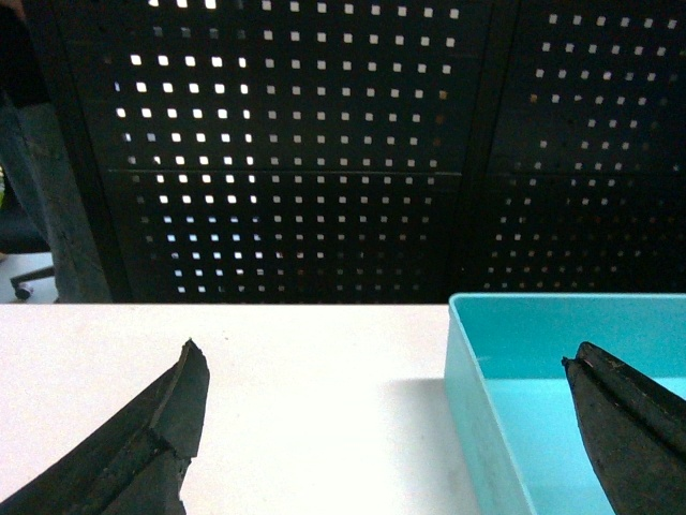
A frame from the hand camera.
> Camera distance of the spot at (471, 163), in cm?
~72.7 centimetres
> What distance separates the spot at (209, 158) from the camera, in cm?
~67.5 centimetres
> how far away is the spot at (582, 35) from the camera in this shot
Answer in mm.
~641 millimetres
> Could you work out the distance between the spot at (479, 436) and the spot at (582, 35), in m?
~0.626 metres
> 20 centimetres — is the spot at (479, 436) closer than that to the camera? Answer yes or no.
no
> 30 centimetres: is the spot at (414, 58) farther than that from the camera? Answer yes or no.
yes
